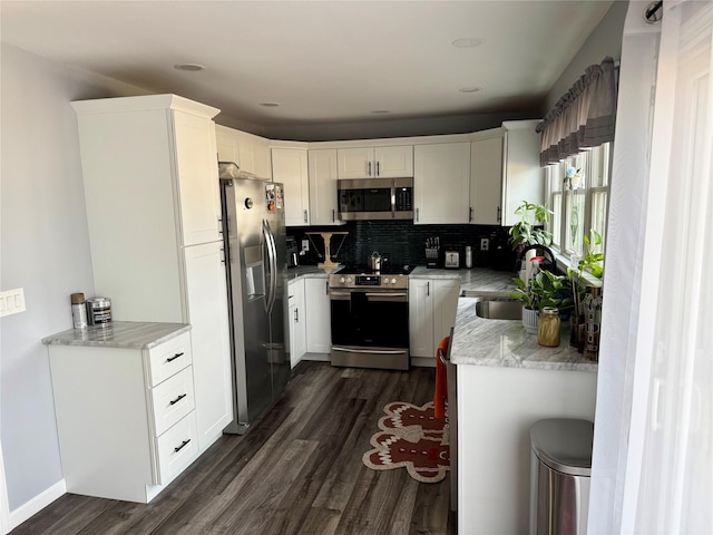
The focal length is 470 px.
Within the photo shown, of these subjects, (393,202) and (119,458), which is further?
(393,202)

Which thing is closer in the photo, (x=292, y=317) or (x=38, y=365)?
(x=38, y=365)

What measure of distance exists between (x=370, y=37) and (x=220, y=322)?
2.02 metres

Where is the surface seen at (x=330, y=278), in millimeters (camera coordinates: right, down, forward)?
(-252, 102, 4539)

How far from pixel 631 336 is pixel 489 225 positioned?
10.8ft

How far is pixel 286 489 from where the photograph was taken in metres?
2.70

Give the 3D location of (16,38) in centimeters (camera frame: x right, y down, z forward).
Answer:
(-166, -112, 229)

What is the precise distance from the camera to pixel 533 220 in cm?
409

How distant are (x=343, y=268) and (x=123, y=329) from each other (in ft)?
8.07

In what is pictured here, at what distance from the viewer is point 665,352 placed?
1319 mm

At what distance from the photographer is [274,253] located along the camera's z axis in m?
3.67

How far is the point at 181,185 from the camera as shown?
2756 millimetres

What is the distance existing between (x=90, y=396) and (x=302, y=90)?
2.48 m

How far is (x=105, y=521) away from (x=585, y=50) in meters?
3.60

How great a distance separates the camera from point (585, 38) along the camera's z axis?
8.24 feet

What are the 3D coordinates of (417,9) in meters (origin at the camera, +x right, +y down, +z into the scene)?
(0.27, -1.13, 2.07)

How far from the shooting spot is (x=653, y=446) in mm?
1357

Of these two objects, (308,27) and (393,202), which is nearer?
(308,27)

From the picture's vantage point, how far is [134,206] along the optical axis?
9.26 feet

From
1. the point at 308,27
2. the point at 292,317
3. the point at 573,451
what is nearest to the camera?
the point at 573,451

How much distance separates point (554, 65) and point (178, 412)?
319 cm

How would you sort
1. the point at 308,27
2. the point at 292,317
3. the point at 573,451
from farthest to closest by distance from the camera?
the point at 292,317 → the point at 308,27 → the point at 573,451

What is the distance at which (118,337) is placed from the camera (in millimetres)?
2615
